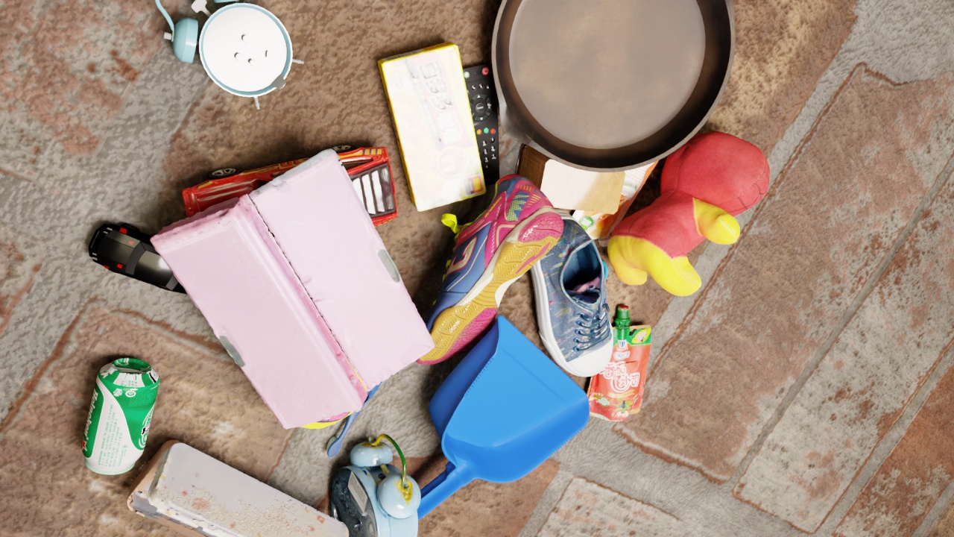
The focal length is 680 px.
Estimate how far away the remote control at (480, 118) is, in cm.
70.8
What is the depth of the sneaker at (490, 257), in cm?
72.5
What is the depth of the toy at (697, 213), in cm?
77.9
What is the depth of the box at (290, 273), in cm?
62.0
